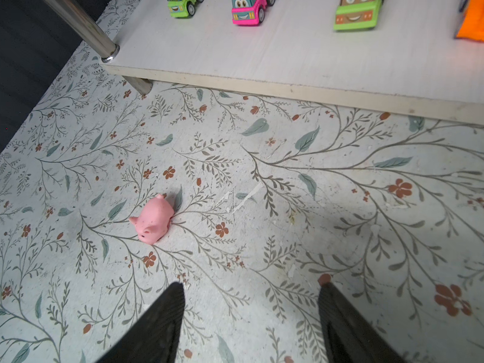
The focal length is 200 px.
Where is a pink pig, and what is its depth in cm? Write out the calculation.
Pixel: (152, 223)
Opposite edges: (143, 208), (165, 233)
Size in pixels = √((165 - 143)² + (233 - 208)²) = 33 px
Physical size ≈ 3.4 cm
Depth = focal length × physical size / size in pixels = 200 × 3.4 / 33 = 20.6 cm
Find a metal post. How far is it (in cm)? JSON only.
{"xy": [97, 40], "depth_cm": 26.0}
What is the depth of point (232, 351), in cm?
16.5
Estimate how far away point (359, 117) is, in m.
0.201
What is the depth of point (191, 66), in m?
0.211
